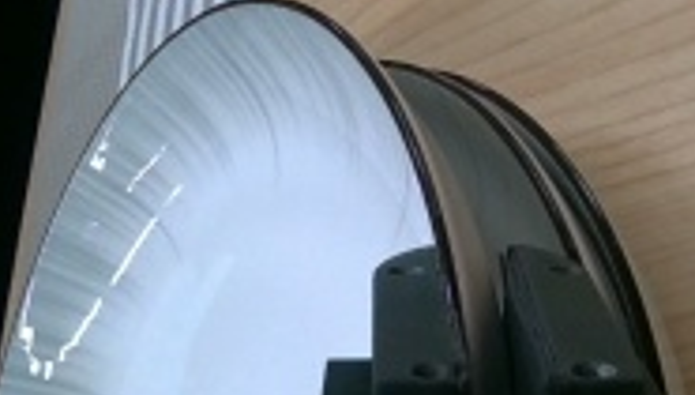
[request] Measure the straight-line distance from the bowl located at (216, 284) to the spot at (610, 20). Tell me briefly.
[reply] Roughly 10.5 centimetres.
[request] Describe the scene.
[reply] Round, dark-rimmed dishes stand tilted on edge, one behind another, with a shiny pale interior showing on the nearest. Dark gripper fingers reach in from the bottom, and a light wood-grain surface is visible at the right.
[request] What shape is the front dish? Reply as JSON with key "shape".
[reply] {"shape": "round"}
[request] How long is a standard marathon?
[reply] A standard marathon is 42.195 kilometres, or about 26.2 miles, long.
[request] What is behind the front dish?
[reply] More dishes with dark rims
